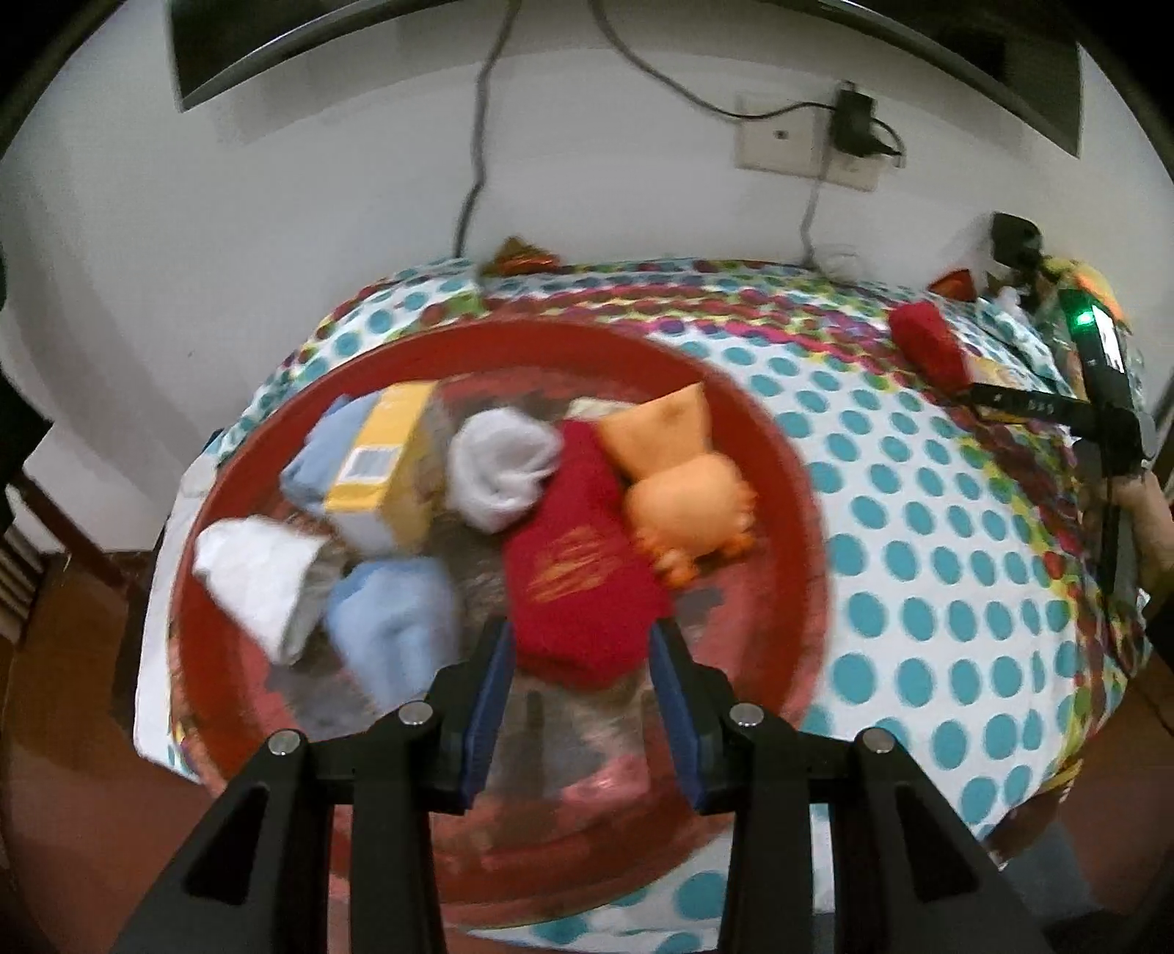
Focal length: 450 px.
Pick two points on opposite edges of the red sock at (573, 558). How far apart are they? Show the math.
Physical size: about 5.1 cm
Edge pixels: (506, 588), (628, 535)
Apparent size = sqrt((628 - 506)^2 + (588 - 535)^2) = 133 px
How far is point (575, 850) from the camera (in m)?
0.13
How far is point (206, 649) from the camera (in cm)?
16.3
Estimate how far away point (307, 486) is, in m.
0.21
